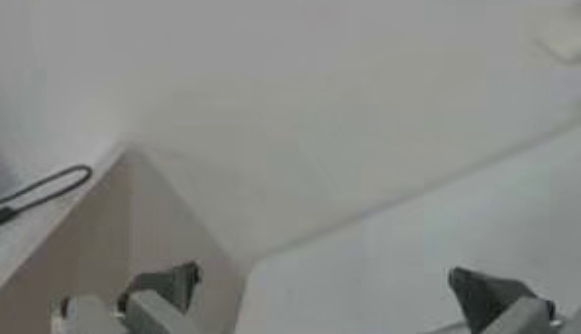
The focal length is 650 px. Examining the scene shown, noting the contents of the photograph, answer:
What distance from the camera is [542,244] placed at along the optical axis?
21.36 inches

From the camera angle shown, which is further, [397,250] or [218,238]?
[218,238]

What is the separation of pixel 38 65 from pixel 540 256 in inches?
22.40

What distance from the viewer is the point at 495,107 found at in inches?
27.27

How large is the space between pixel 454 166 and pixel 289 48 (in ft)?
0.739

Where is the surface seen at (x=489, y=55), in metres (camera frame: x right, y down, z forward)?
(0.212, -0.118, 0.675)

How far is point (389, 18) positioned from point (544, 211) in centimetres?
25.0

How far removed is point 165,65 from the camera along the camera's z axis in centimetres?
72.1

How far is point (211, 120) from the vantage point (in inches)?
28.99

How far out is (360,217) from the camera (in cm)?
75.3

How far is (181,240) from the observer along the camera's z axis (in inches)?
31.15

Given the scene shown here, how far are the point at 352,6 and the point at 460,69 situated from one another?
134mm

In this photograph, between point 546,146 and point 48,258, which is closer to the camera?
point 546,146

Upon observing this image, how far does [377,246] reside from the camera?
678 mm

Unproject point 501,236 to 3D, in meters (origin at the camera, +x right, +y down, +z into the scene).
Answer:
(0.190, 0.062, 0.583)

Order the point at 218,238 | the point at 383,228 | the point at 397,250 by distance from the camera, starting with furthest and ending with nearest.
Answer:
the point at 218,238
the point at 383,228
the point at 397,250

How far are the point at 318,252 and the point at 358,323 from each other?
6.37 inches

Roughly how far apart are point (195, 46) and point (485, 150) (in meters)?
0.341

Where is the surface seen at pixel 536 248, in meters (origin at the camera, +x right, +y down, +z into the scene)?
(0.207, 0.068, 0.543)

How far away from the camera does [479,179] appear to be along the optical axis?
2.276ft

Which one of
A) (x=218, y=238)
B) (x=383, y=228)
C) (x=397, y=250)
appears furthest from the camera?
(x=218, y=238)

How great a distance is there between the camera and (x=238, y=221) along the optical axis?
774 mm

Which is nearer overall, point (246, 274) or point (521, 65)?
point (521, 65)
